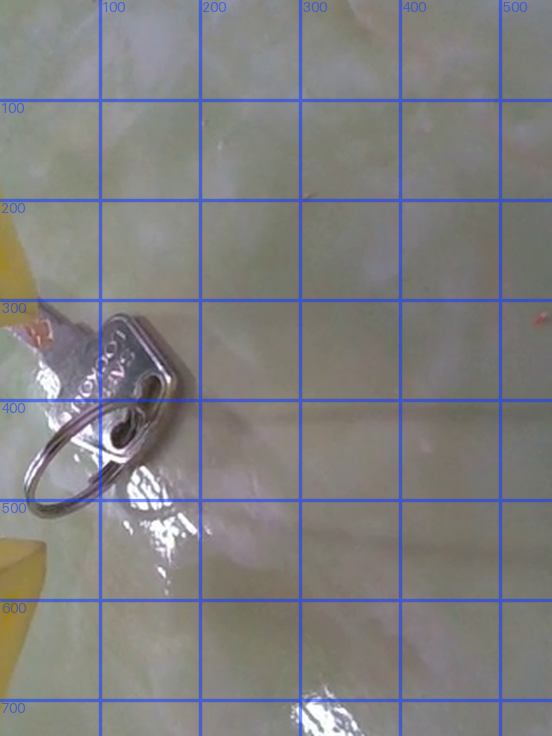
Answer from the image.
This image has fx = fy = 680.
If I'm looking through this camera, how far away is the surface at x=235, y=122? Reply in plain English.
The depth of the surface at x=235, y=122 is 119 mm.

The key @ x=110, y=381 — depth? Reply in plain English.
In camera coordinates, the key @ x=110, y=381 has a depth of 120 mm.

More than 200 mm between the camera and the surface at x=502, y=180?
no

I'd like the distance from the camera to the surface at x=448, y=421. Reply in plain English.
The z-distance from the camera to the surface at x=448, y=421 is 91 mm.

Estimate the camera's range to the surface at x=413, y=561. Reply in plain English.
In camera coordinates, the surface at x=413, y=561 has a depth of 88 mm.

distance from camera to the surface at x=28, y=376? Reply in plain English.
From the viewpoint of this photo, the surface at x=28, y=376 is 129 mm away.

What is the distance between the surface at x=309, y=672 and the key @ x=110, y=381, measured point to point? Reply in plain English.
A string stretched from the surface at x=309, y=672 to the key @ x=110, y=381 would measure 59 mm.

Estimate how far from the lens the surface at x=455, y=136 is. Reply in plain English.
In camera coordinates, the surface at x=455, y=136 has a depth of 99 mm.

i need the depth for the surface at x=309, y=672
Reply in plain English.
Relative to the camera, the surface at x=309, y=672 sits at a depth of 92 mm.

